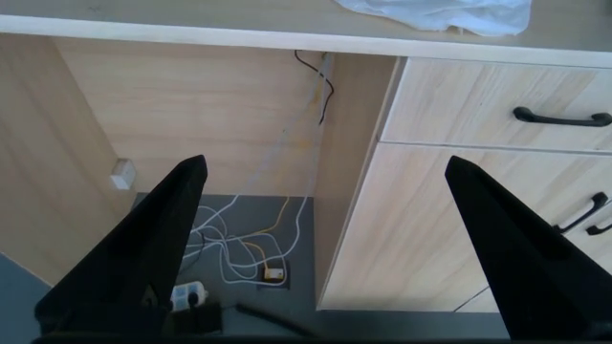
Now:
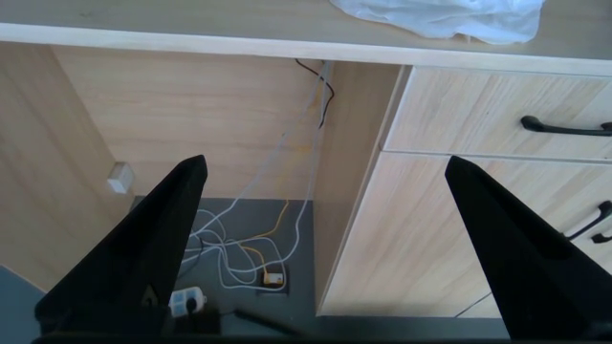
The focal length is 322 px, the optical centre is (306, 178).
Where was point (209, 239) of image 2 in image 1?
[211, 235]
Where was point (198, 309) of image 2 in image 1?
[199, 303]
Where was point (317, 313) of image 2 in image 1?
[318, 308]
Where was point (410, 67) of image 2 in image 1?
[405, 58]
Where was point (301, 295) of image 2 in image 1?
[301, 290]
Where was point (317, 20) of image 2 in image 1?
[316, 13]
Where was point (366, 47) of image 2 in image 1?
[363, 39]
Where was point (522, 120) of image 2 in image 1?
[515, 111]
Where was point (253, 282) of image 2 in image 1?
[254, 277]
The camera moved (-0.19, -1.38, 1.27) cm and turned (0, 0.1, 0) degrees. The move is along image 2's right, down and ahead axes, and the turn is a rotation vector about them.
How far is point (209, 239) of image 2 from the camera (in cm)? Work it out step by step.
In image 1: (211, 235)
Lens distortion: small
Without the rotation = (211, 235) rotated by (0, -0.1, 0) degrees = (210, 235)
Disparity in y = 235 - 239 = -4 px, too small to triangulate
Depth: about 121.2 cm
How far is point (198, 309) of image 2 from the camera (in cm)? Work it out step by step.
In image 1: (199, 303)
Lens distortion: small
Without the rotation = (199, 303) rotated by (0, -0.1, 0) degrees = (198, 303)
Disparity in y = 303 - 309 = -6 px, too small to triangulate
Depth: about 104.2 cm
